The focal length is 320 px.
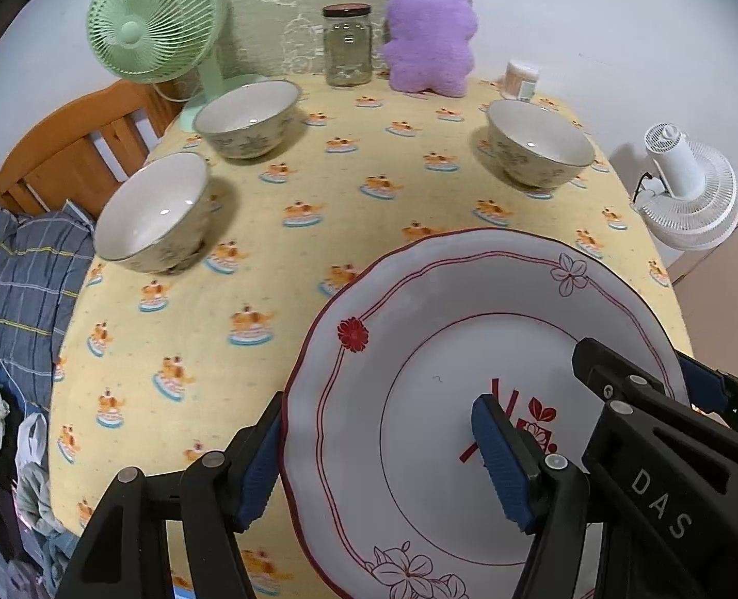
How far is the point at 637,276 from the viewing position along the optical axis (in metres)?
0.26

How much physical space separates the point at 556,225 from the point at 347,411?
0.982 ft

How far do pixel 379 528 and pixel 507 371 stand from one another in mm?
85

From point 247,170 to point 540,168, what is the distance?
1.027ft

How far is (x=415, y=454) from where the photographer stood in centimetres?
11.0

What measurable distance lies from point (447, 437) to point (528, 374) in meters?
0.05

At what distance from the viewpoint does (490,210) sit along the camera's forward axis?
29.4 centimetres

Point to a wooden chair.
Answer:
(72, 155)

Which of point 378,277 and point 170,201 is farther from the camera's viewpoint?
point 170,201

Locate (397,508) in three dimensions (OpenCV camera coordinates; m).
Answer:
(0.010, 0.075, 0.096)

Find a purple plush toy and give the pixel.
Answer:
(431, 36)

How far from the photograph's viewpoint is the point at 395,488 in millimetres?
101

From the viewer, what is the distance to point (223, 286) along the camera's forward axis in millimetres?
256

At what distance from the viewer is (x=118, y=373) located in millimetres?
218

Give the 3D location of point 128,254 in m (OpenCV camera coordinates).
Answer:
(-0.231, -0.045, 0.238)

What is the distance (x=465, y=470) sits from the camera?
0.357 feet

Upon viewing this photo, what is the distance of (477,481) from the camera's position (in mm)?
106

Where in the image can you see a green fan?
(155, 26)

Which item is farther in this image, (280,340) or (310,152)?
(310,152)

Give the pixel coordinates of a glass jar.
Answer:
(348, 47)

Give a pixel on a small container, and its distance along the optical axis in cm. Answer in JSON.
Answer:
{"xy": [522, 80], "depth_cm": 37.8}

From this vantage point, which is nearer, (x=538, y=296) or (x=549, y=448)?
(x=549, y=448)
